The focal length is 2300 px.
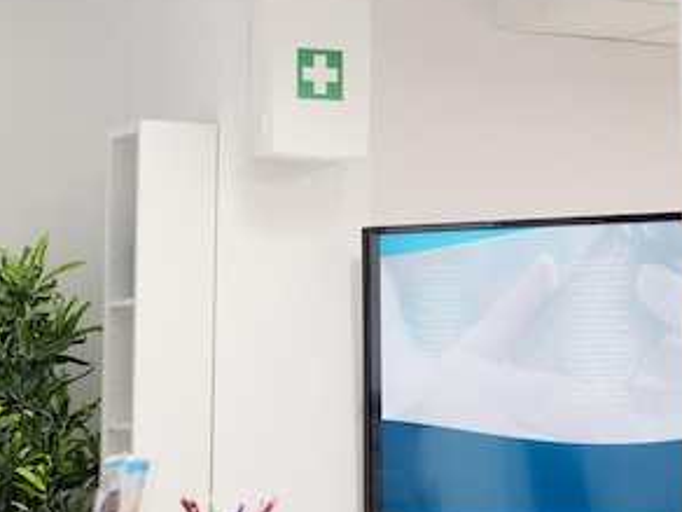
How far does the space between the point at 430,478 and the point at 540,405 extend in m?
0.46

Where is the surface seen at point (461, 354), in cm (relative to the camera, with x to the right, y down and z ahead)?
(41, 34, 789)

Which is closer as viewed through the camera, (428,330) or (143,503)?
(143,503)

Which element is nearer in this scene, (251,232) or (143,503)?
(143,503)

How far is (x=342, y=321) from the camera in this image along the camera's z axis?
26.6ft

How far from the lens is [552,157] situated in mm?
8989

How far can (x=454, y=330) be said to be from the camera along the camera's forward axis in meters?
7.90

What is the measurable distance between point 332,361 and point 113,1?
5.47 feet

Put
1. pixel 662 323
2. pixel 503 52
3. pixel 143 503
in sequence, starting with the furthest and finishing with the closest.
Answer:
pixel 503 52
pixel 662 323
pixel 143 503

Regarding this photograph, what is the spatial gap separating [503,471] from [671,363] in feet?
2.28

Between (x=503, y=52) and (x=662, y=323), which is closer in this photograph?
(x=662, y=323)

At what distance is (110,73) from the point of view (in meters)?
8.63

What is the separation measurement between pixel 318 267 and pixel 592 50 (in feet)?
5.55

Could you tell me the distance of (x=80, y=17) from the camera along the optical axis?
340 inches

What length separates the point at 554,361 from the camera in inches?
306

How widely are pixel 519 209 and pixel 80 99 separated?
1742 mm

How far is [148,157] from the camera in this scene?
7817 millimetres

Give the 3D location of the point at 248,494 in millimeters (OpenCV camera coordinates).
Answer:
(-316, 816, 7857)

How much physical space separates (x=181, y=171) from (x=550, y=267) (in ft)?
4.27

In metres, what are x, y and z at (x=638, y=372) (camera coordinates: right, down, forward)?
(0.99, 0.39, 7.62)

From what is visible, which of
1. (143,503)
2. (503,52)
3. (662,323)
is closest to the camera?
(143,503)

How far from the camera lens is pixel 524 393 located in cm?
780

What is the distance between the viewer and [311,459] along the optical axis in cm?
799
